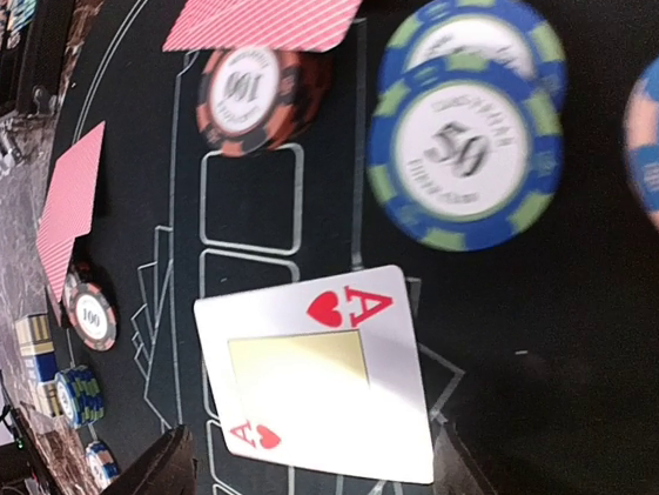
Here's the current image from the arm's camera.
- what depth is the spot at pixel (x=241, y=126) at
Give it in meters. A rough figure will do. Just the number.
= 0.11
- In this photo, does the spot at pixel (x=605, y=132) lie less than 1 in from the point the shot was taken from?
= no
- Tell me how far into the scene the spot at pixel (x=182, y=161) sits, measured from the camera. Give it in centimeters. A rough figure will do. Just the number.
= 15
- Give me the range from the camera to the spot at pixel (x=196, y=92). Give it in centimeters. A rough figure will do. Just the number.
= 14
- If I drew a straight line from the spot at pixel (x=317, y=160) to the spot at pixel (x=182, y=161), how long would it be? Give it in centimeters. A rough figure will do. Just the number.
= 7
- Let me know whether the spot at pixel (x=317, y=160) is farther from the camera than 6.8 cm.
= yes
